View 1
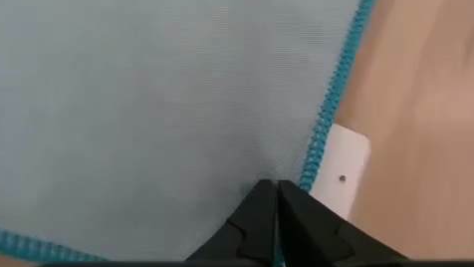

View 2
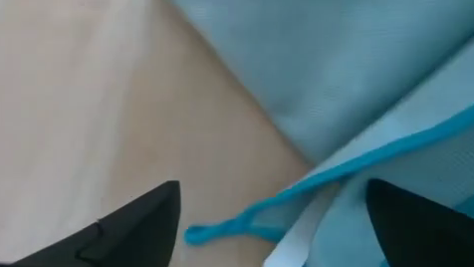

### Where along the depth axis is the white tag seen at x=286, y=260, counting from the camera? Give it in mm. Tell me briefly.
About 143 mm.

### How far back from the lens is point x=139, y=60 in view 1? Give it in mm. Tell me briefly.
99 mm, roughly.

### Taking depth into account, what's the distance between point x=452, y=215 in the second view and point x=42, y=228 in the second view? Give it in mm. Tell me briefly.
Close to 138 mm.

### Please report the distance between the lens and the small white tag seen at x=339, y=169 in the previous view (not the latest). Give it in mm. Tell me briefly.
Estimated at 121 mm.

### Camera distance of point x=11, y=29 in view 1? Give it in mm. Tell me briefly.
It's 89 mm away.

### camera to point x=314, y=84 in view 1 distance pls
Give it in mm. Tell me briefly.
Its depth is about 118 mm.

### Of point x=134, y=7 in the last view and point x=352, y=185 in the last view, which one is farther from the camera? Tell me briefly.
I think point x=134, y=7 in the last view.

